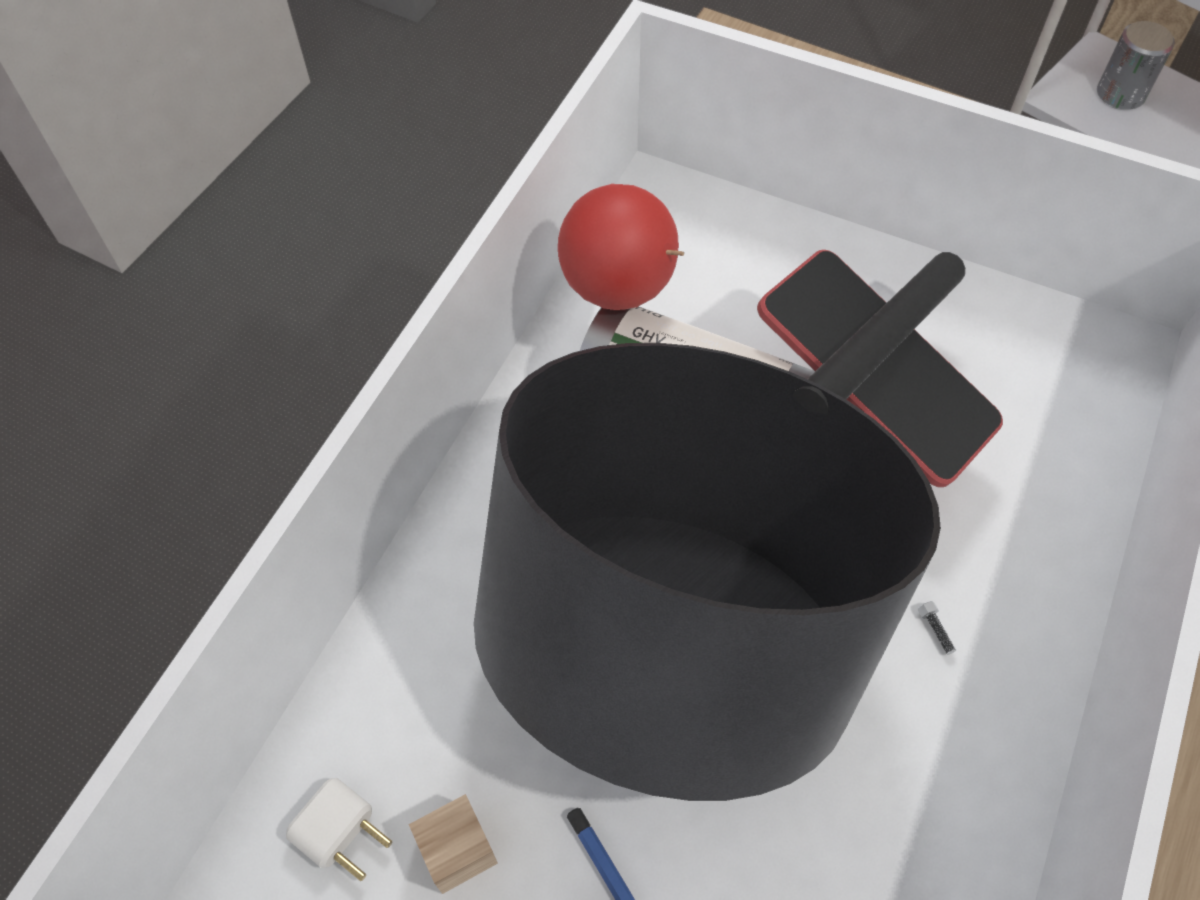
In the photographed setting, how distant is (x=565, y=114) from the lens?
25.77 inches

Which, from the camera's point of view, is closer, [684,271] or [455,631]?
[455,631]

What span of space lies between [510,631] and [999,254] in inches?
17.26

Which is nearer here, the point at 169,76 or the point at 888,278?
the point at 888,278

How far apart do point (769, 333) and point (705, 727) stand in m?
0.327

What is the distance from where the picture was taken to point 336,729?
0.587 metres

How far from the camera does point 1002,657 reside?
0.605 meters

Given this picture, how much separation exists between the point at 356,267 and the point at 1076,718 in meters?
1.566

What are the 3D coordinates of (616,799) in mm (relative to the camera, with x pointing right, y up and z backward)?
(8, -177, -567)

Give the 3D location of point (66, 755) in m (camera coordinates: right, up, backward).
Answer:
(-0.714, -0.409, -1.497)

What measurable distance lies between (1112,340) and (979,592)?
20.8 cm

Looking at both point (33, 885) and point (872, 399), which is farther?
point (872, 399)

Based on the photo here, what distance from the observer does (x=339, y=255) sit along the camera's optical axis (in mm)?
1941

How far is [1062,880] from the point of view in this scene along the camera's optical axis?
0.512m

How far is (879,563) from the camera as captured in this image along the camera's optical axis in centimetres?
54.9

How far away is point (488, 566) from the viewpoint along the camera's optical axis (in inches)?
19.82

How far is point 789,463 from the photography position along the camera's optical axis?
597 mm
